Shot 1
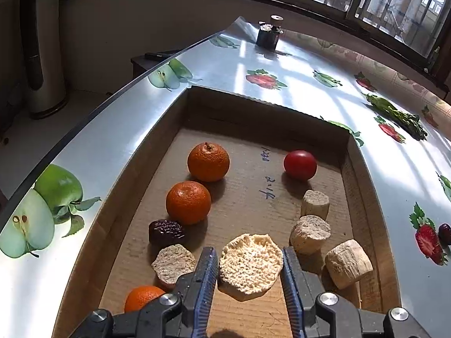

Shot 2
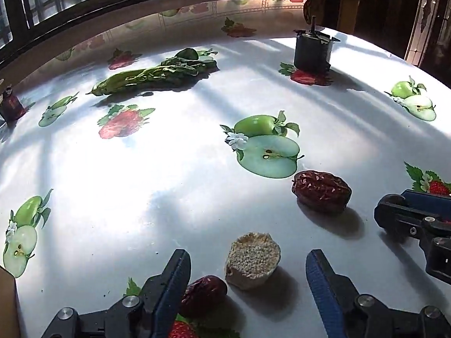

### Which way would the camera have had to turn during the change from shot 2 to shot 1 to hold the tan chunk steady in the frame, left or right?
Right.

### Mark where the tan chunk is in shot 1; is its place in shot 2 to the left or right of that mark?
Left.

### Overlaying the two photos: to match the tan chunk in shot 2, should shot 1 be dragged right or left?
Left.

